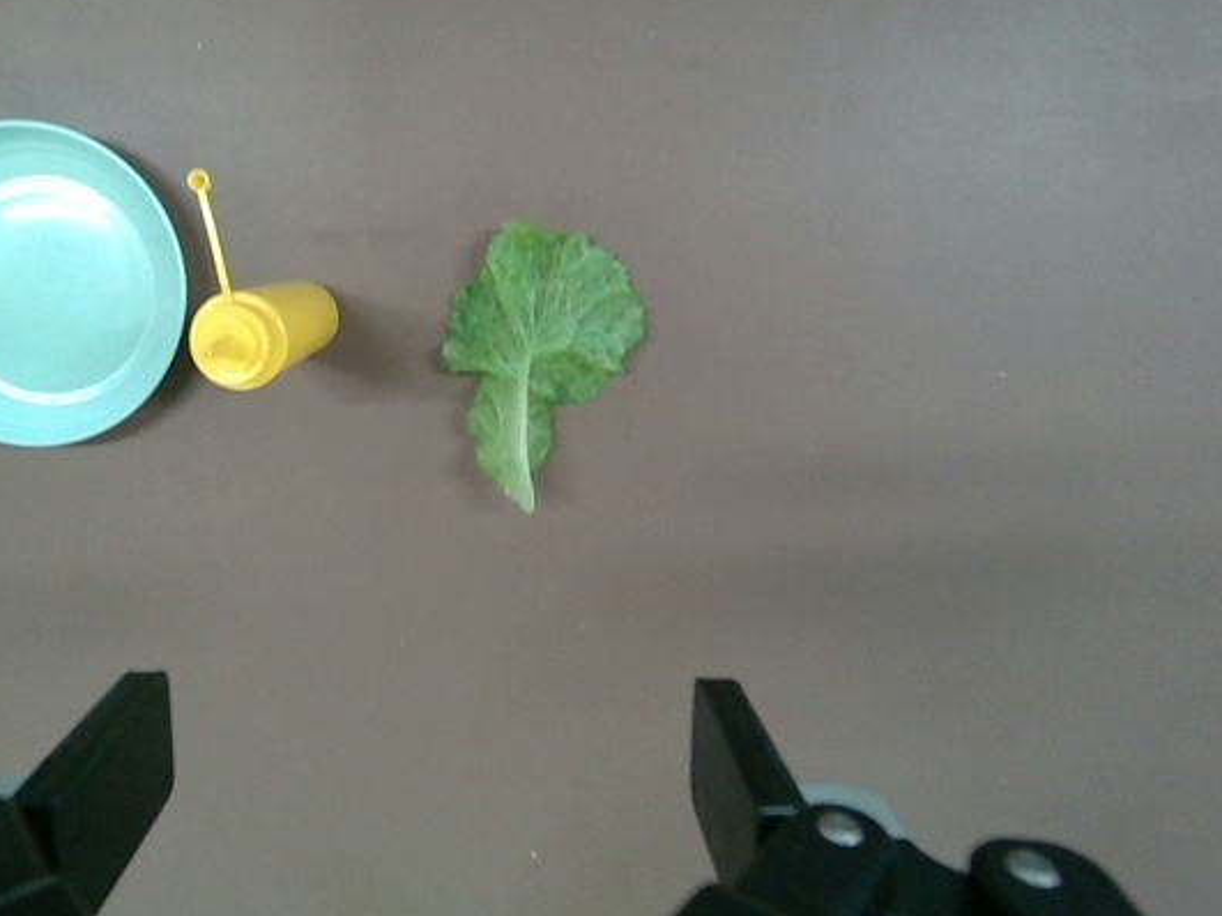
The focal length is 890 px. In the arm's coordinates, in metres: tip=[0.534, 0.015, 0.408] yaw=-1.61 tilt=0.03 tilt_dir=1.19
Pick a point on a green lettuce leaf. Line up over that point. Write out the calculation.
Green lettuce leaf: pixel (551, 314)
Spot straight below the gripper: (490, 402)
Error right in the picture ≈ 0.038 m
Error up in the picture ≈ 0.055 m
Picture right, in the arm's axes = (cos(yaw), sin(yaw)) = (cos(-1.61), sin(-1.61)) = (-0.039, -0.999)
Picture up, in the arm's axes = (-sin(yaw), cos(yaw)) = (0.999, -0.039)
Move = error right * picture right + error up * picture up = 0.038 * (-0.039, -0.999) + 0.055 * (0.999, -0.039) = (0.053, -0.040) m
New position = tip + move = (0.534, 0.015) + (0.053, -0.040) = (0.587, -0.025) m
Distance to move = sqrt(0.053^2 + (-0.040)^2) = 0.066 m
Lined up to begin with (within 0.02 m)? 0.066 >= 0.02, so no
